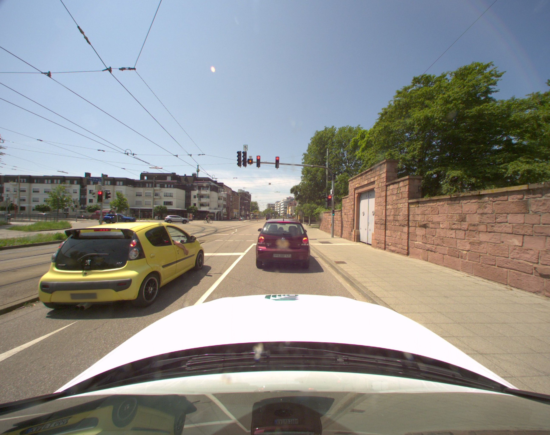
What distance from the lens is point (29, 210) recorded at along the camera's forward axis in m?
62.2

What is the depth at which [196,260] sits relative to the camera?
5.79 meters

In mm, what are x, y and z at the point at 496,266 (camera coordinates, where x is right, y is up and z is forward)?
(4601, -1044, 4348)

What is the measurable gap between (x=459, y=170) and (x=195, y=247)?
13.5m

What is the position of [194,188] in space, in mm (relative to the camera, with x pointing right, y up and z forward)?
(-30231, 9819, 73662)

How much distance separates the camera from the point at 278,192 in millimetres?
59105

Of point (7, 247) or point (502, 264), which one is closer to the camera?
point (502, 264)

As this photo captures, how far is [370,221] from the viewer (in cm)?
1089

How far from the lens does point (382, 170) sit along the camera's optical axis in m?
9.18

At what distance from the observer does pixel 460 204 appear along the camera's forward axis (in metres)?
5.22

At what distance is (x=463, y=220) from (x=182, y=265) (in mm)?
6962

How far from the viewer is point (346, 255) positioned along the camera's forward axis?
765 centimetres

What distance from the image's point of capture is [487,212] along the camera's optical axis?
4566 mm

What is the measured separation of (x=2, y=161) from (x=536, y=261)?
41.7 m

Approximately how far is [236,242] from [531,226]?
11.2 metres

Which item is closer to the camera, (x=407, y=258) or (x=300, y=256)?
(x=300, y=256)

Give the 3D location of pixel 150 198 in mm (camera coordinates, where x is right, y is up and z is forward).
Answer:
(-40756, 5478, 65365)

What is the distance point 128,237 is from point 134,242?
124mm

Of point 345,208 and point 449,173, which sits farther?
point 345,208

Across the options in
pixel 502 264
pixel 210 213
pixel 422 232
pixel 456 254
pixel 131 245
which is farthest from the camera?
pixel 210 213

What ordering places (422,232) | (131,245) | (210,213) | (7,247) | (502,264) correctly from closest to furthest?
(131,245), (502,264), (422,232), (7,247), (210,213)

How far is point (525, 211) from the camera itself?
3.85 metres

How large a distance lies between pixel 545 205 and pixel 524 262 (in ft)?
3.51
